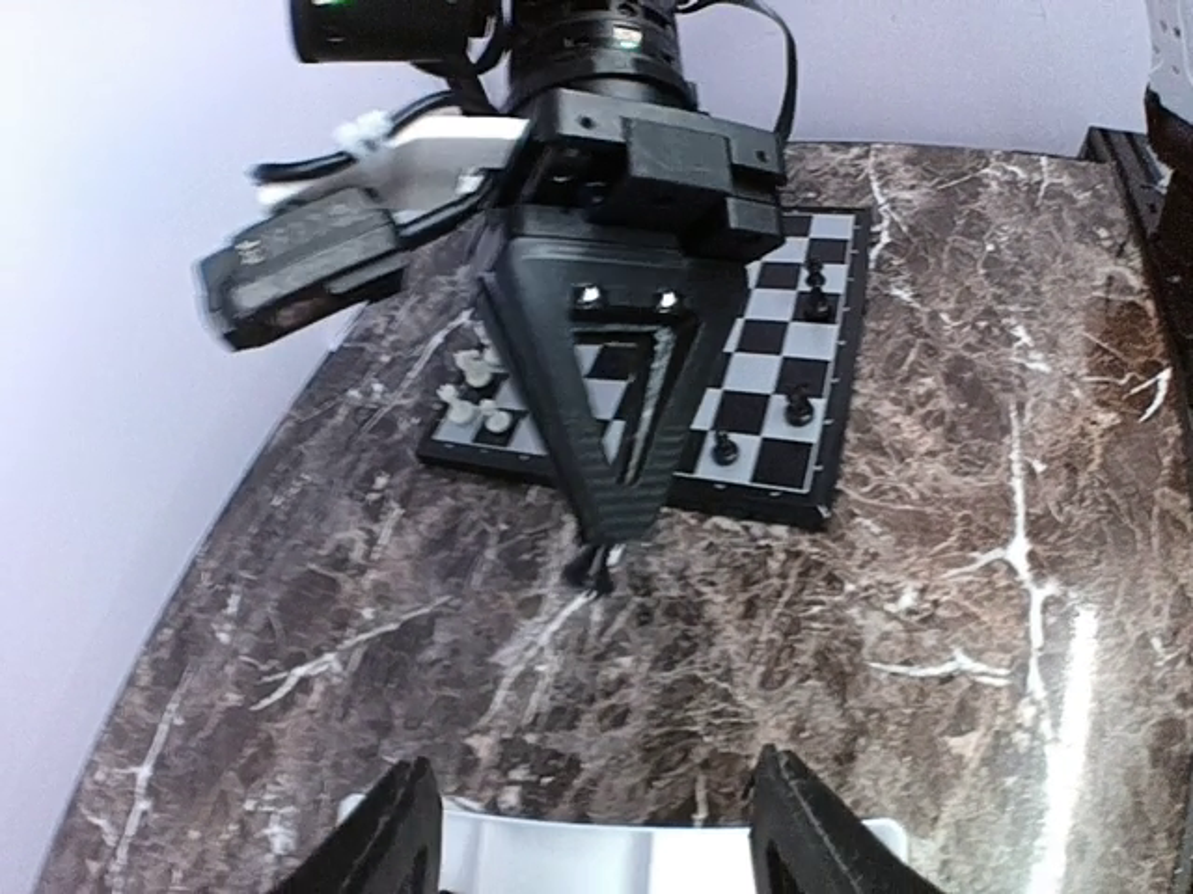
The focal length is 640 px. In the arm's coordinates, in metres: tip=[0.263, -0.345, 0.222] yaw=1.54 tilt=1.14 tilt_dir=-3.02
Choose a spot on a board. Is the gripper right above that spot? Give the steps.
Board: at (780, 479)
Spot straight below the gripper: (741, 847)
Error right in the image ≈ 0.045 m
Error up in the image ≈ 0.183 m
Image right, in the arm's axes = (cos(yaw), sin(yaw)) = (cos(1.54), sin(1.54)) = (0.031, 1.000)
Image up, in the arm's axes = (-sin(yaw), cos(yaw)) = (-1.000, 0.031)
Move = error right × image right + error up × image up = 0.045 × (0.031, 1.000) + 0.183 × (-1.000, 0.031) = (-0.182, 0.051) m
New position = tip + move = (0.263, -0.345) + (-0.182, 0.051) = (0.081, -0.294) m
Distance to move = √((-0.182)² + 0.051²) = 0.189 m
Lined up (within 0.02 m)? 0.189 ≥ 0.02, so no
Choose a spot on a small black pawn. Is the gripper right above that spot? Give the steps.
Small black pawn: at (722, 447)
Spot straight below the gripper: (741, 847)
Error right in the image ≈ 0.018 m (measured in the arm's xy plane; from this camera angle, the point appears left of the landing spot)
Error up in the image ≈ 0.207 m
Image right, in the arm's axes = (cos(yaw), sin(yaw)) = (cos(1.54), sin(1.54)) = (0.031, 1.000)
Image up, in the arm's axes = (-sin(yaw), cos(yaw)) = (-1.000, 0.031)
Move = error right × image right + error up × image up = 0.018 × (0.031, 1.000) + 0.207 × (-1.000, 0.031) = (-0.206, 0.024) m
New position = tip + move = (0.263, -0.345) + (-0.206, 0.024) = (0.057, -0.321) m
Distance to move = √((-0.206)² + 0.024²) = 0.207 m
Lined up (within 0.02 m)? 0.207 ≥ 0.02, so no
